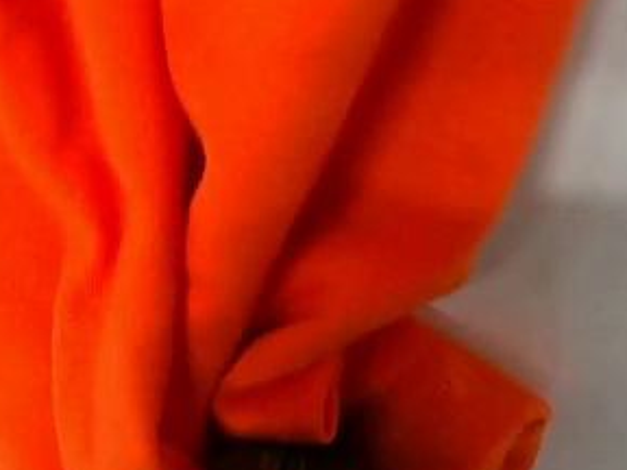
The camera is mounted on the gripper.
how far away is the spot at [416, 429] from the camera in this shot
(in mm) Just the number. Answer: 122
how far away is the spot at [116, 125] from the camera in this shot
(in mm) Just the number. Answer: 116
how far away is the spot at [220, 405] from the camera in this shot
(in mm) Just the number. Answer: 117
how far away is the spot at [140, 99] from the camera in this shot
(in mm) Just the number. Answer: 114
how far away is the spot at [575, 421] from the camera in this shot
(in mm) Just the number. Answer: 125
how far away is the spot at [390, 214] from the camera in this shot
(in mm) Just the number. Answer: 111
